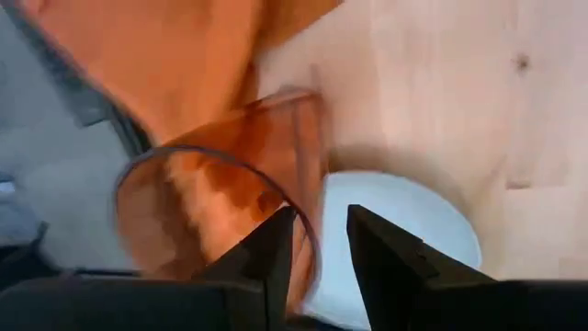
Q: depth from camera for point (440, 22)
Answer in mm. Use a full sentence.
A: From where the picture was taken, point (440, 22) is about 191 mm away.
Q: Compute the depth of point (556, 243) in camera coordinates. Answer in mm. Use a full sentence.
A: Point (556, 243) lies at roughly 246 mm from the camera.
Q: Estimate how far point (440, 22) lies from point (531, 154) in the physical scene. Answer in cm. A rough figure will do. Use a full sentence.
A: The distance of point (531, 154) from point (440, 22) is about 12 cm.
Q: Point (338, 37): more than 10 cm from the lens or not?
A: Yes.
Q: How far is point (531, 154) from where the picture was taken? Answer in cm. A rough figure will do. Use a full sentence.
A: Looking through the camera, point (531, 154) is about 22 cm away.
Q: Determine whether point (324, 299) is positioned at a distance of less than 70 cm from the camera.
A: Yes.
